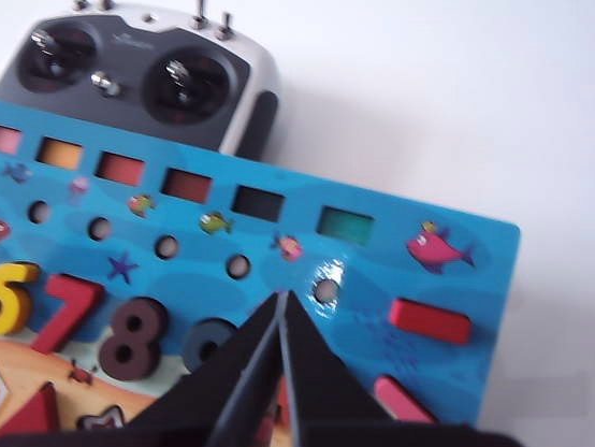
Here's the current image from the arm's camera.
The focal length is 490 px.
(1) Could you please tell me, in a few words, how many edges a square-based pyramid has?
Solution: Eight edges
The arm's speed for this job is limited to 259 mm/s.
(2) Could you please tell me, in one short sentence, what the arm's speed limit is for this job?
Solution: The arm's speed limit is 259 mm/s.
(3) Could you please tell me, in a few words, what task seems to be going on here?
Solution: Handling pieces on a puzzle board
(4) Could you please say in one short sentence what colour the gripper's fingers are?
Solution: The gripper's fingers are black.
(5) What's the distance from my viewpoint to the puzzle board at pixel (434, 299)? (in millimetres) A rough figure will do. Digits only.
Solution: 222
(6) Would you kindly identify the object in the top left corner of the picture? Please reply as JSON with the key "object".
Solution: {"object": "remote controller"}
